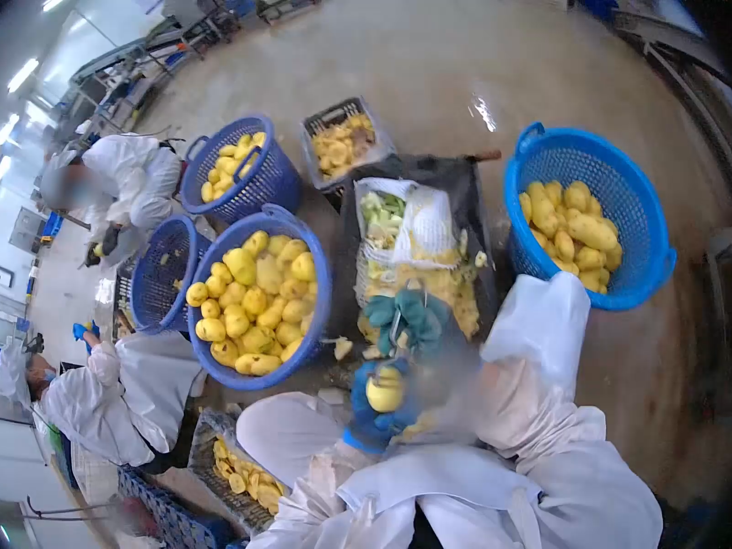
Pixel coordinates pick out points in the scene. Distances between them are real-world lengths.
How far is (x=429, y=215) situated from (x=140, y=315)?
47.10 inches

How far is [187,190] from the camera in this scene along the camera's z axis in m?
0.91

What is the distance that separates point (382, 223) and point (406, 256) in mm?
118

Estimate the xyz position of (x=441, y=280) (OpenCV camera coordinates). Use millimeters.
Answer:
(189, 16, 689)

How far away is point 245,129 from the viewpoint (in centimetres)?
97.7

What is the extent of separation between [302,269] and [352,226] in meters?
0.18

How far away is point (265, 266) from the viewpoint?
2.439 ft

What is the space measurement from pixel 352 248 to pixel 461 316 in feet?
1.10

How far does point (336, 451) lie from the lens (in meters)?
0.34

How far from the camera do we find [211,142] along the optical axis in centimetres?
95.4

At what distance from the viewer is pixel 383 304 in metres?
0.32

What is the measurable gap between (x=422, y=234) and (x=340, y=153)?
0.45 m

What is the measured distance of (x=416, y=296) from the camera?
300mm

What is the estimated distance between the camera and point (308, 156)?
93.8 centimetres

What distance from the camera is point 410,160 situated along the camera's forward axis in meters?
0.69

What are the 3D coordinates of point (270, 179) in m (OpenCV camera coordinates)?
(-0.319, -0.323, 0.880)

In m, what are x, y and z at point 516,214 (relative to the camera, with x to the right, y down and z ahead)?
(0.309, -0.123, 0.510)

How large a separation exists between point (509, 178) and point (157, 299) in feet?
4.33
